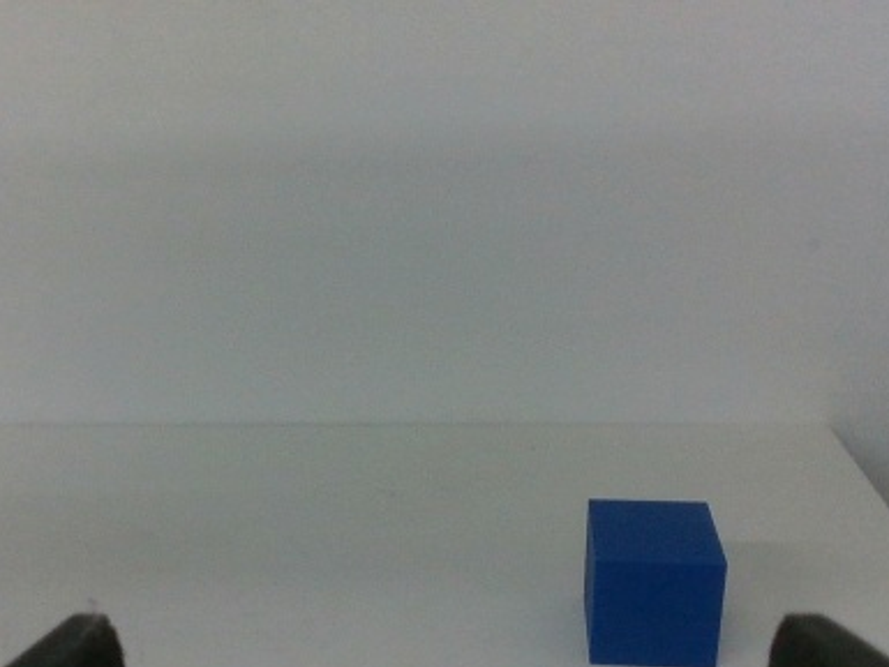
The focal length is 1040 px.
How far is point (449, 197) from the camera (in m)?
0.61
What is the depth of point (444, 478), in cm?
59.7
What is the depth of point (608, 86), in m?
0.58
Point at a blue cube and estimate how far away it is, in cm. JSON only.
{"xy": [656, 561], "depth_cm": 40.8}
